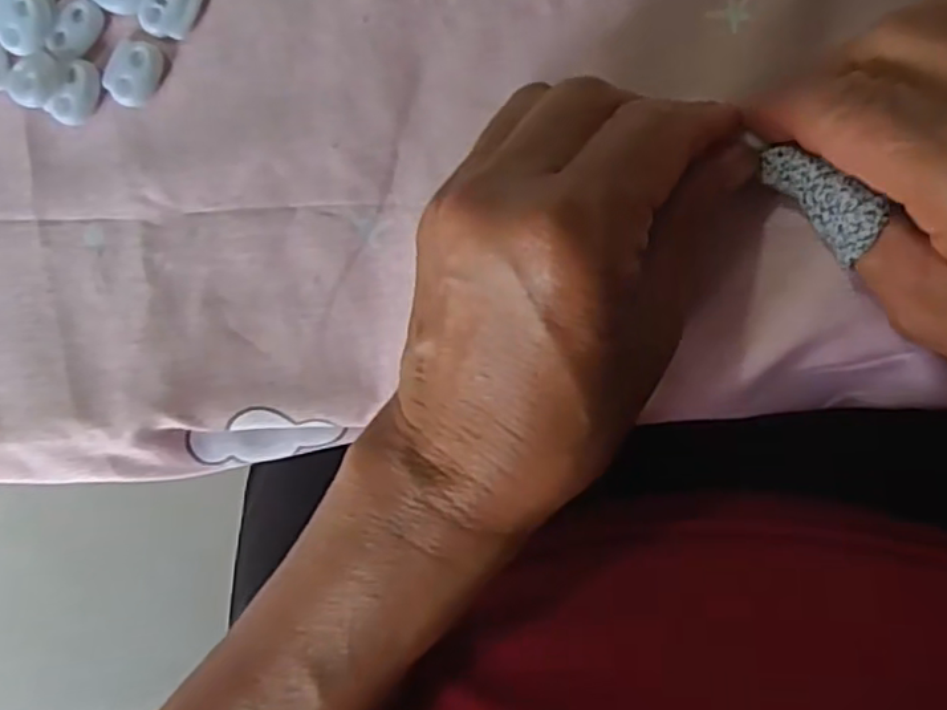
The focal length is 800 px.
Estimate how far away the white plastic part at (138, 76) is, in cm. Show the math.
Edge pixels: (148, 40), (120, 105)
Actual span ≈ 2.4 cm
Span in pixels = √((148 − 120)² + (105 − 40)²) = 71 px
Distance from the camera = focal length × actual span / span in pixels = 800 × 2.4 / 71 = 27.0 cm
